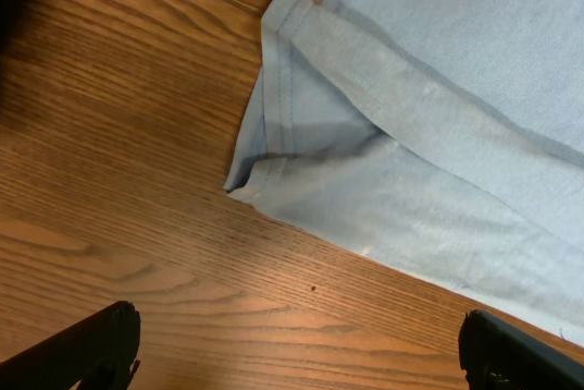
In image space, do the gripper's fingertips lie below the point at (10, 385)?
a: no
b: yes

a

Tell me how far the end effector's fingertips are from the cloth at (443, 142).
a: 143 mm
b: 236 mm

a

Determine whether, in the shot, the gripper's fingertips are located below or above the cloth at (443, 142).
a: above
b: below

b

